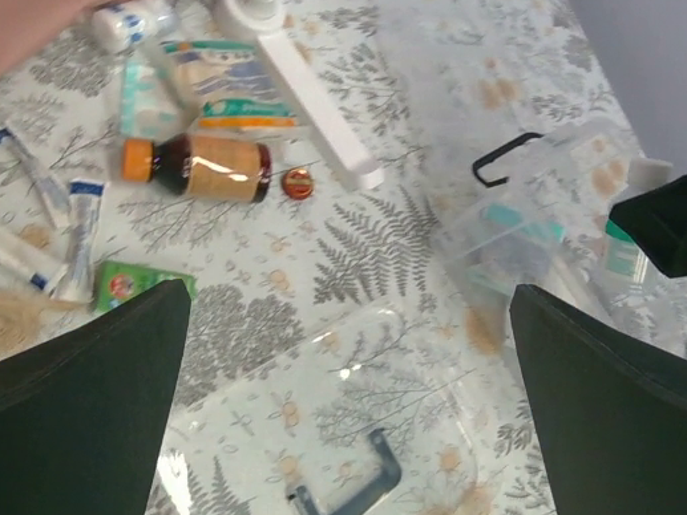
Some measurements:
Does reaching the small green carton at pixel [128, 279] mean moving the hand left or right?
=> left
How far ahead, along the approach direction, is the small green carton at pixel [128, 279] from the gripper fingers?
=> 12.2 cm
